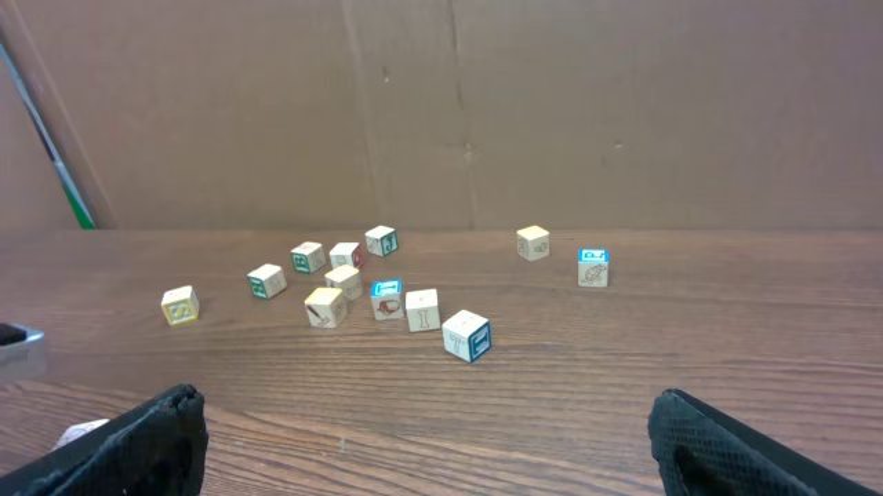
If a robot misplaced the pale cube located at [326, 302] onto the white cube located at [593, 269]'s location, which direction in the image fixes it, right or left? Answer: left
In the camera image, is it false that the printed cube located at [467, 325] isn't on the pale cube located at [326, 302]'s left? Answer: no
